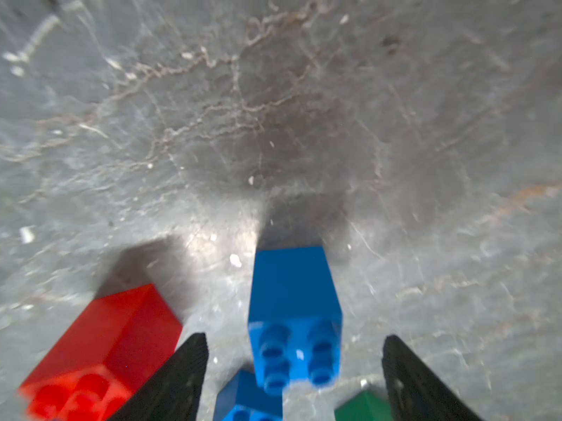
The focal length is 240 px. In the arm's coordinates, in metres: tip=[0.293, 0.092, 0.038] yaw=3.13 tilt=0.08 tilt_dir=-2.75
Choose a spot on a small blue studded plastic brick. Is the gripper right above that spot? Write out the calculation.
Small blue studded plastic brick: at (295, 320)
Where the gripper would land: (299, 345)
Gap right in the image ≈ -0.002 m
Gap up in the image ≈ 0.022 m
Image right, in the arm's axes = (cos(yaw), sin(yaw)) = (cos(3.13), sin(3.13)) = (-1.000, 0.012)
Image up, in the arm's axes = (-sin(yaw), cos(yaw)) = (-0.012, -1.000)
Move = gap right * image right + gap up * image up = -0.002 * (-1.000, 0.012) + 0.022 * (-0.012, -1.000) = (0.002, -0.022) m
New position = tip + move = (0.293, 0.092) + (0.002, -0.022) = (0.295, 0.070) m
Distance to move = sqrt(0.002^2 + (-0.022)^2) = 0.022 m
Lined up (within 0.02 m)? 0.022 >= 0.02, so no
